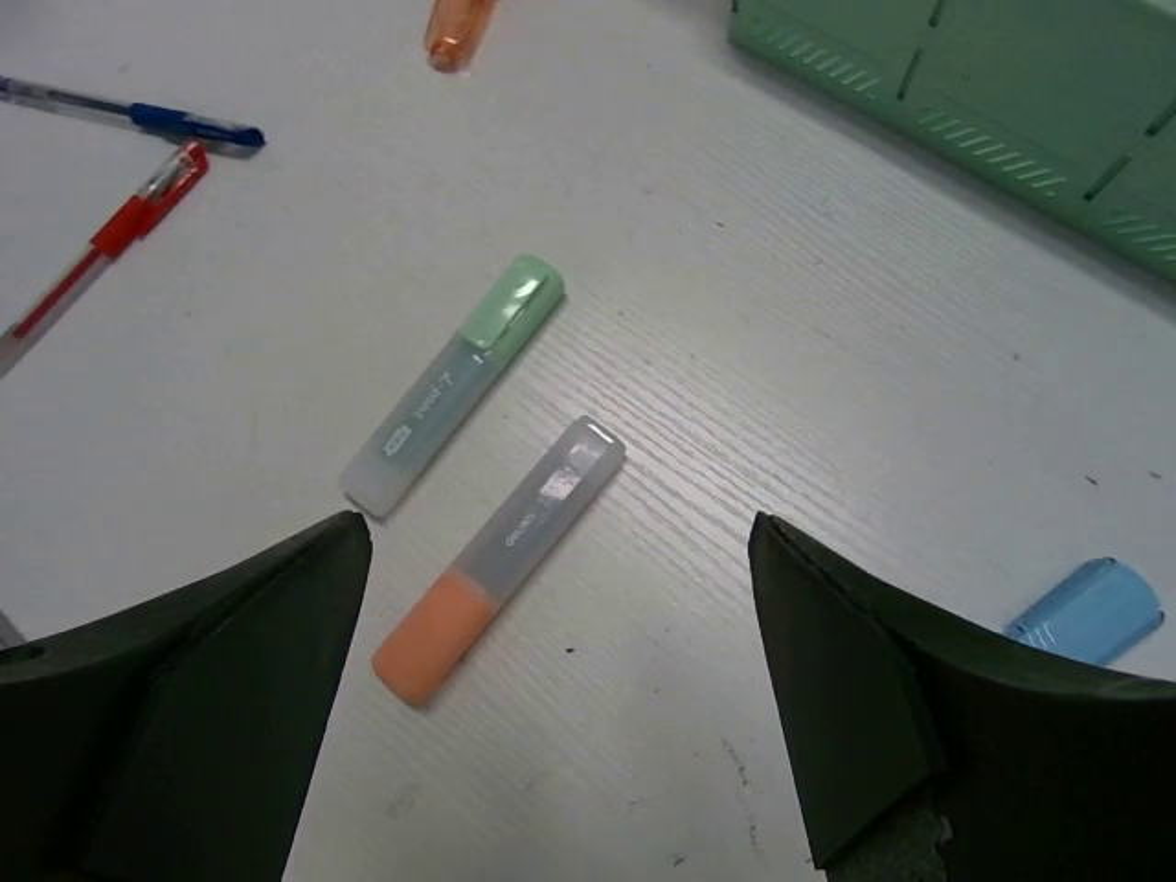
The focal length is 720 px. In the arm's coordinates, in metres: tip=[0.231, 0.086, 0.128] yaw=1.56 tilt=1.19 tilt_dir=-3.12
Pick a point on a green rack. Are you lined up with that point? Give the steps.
Green rack: at (1048, 96)
Going straight down, the gripper lands at: (598, 593)
Gap right in the image: about 0.158 m
Gap up in the image: about 0.163 m
Image right, in the arm's axes = (cos(yaw), sin(yaw)) = (cos(1.56), sin(1.56)) = (0.011, 1.000)
Image up, in the arm's axes = (-sin(yaw), cos(yaw)) = (-1.000, 0.011)
Move = gap right * image right + gap up * image up = 0.158 * (0.011, 1.000) + 0.163 * (-1.000, 0.011) = (-0.161, 0.160) m
New position = tip + move = (0.231, 0.086) + (-0.161, 0.160) = (0.070, 0.246) m
Distance to move = sqrt((-0.161)^2 + 0.160^2) = 0.227 m
Lined up (within 0.02 m)? 0.227 >= 0.02, so no
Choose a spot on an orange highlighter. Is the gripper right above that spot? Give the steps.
Orange highlighter: at (463, 601)
Going straight down, the gripper lands at: (598, 593)
Gap right in the image: about -0.045 m
Gap up in the image: about -0.004 m
Image right, in the arm's axes = (cos(yaw), sin(yaw)) = (cos(1.56), sin(1.56)) = (0.011, 1.000)
Image up, in the arm's axes = (-sin(yaw), cos(yaw)) = (-1.000, 0.011)
Move = gap right * image right + gap up * image up = -0.045 * (0.011, 1.000) + (-0.004) * (-1.000, 0.011) = (0.004, -0.045) m
New position = tip + move = (0.231, 0.086) + (0.004, -0.045) = (0.235, 0.041) m
Distance to move = sqrt(0.004^2 + (-0.045)^2) = 0.045 m
Lined up (within 0.02 m)? 0.045 >= 0.02, so no
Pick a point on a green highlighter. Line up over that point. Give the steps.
Green highlighter: at (520, 302)
Going straight down, the gripper lands at: (598, 593)
Gap right in the image: about -0.029 m
Gap up in the image: about 0.110 m
Image right, in the arm's axes = (cos(yaw), sin(yaw)) = (cos(1.56), sin(1.56)) = (0.011, 1.000)
Image up, in the arm's axes = (-sin(yaw), cos(yaw)) = (-1.000, 0.011)
Move = gap right * image right + gap up * image up = -0.029 * (0.011, 1.000) + 0.110 * (-1.000, 0.011) = (-0.110, -0.028) m
New position = tip + move = (0.231, 0.086) + (-0.110, -0.028) = (0.121, 0.058) m
Distance to move = sqrt((-0.110)^2 + (-0.028)^2) = 0.114 m
Lined up before the move (within 0.02 m)? 0.114 >= 0.02, so no
